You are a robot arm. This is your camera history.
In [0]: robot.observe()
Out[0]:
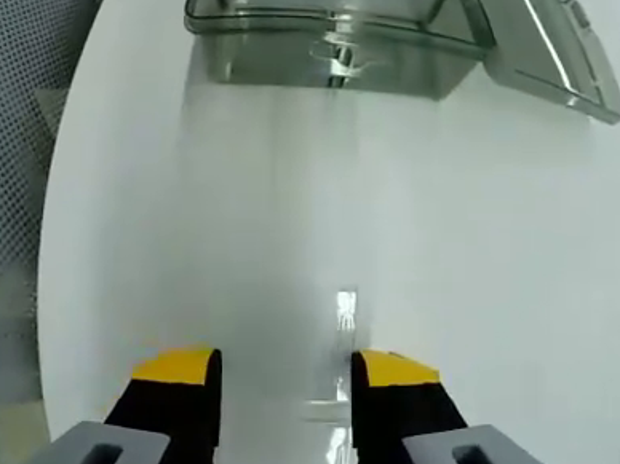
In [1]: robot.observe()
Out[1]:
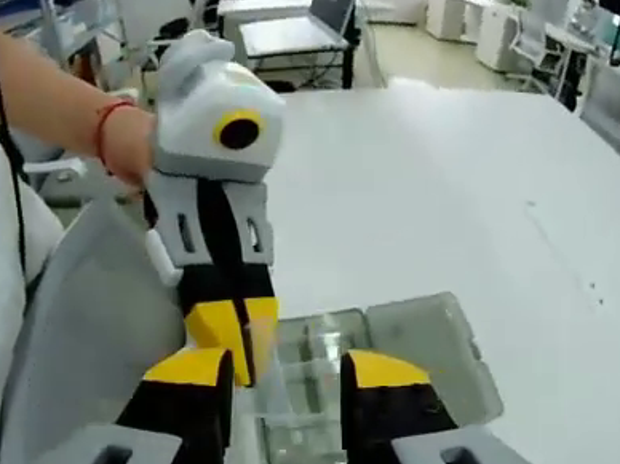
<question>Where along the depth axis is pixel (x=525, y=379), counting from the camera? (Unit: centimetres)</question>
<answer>31.8cm</answer>
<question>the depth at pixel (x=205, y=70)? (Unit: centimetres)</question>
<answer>16.4cm</answer>
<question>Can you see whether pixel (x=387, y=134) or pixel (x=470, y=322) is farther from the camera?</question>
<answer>Pixel (x=387, y=134)</answer>
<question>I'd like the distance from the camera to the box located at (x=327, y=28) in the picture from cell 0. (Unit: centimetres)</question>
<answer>9.5cm</answer>
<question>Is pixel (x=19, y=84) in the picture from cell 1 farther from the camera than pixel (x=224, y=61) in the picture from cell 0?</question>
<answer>Yes</answer>
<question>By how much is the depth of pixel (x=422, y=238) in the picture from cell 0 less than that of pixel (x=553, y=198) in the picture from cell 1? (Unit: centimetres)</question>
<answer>41.0cm</answer>
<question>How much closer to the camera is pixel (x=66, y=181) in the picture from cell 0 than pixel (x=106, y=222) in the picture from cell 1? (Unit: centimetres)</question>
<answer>19.0cm</answer>
